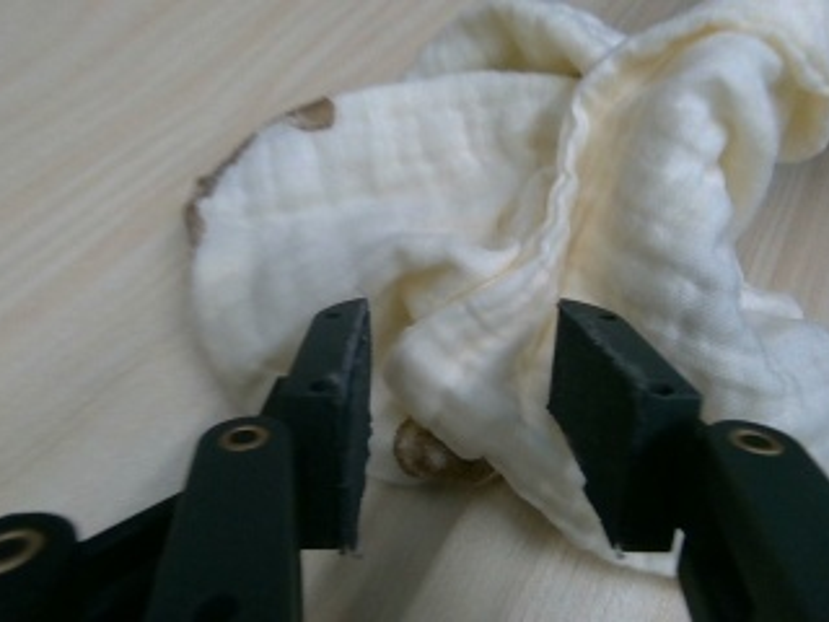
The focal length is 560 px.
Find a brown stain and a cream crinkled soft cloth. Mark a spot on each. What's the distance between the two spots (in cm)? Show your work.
Brown stain: at (428, 460), depth ≈ 12.1 cm
Cream crinkled soft cloth: at (522, 180), depth ≈ 12.3 cm
Gap across the image ≈ 6.4 cm
Depth gap = 12.3 - 12.1 = 0.2 cm
Distance = sqrt(gap across the image^2 + depth gap^2) = sqrt(6.4^2 + 0.2^2) = 6.4 cm
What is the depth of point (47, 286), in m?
0.135
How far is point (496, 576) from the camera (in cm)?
11.7
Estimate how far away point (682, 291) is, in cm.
9.3
